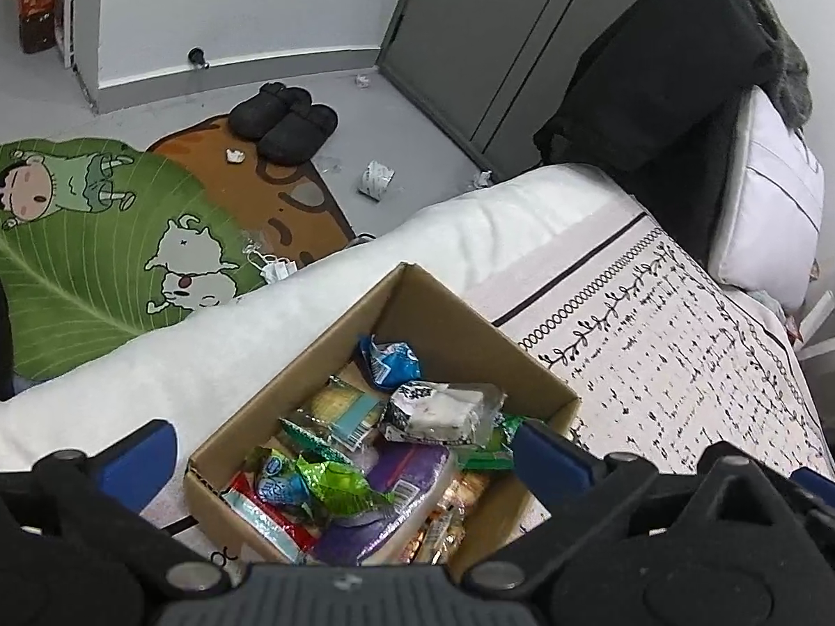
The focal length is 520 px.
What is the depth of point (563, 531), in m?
0.069
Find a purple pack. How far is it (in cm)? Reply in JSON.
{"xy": [407, 469], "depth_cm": 30.0}
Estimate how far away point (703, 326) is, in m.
0.520
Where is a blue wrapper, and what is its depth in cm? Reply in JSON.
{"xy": [392, 365], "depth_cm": 36.2}
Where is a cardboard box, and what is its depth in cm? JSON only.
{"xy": [457, 347], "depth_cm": 34.4}
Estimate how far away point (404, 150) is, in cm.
133.3
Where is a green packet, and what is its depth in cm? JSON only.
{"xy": [496, 457], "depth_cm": 30.8}
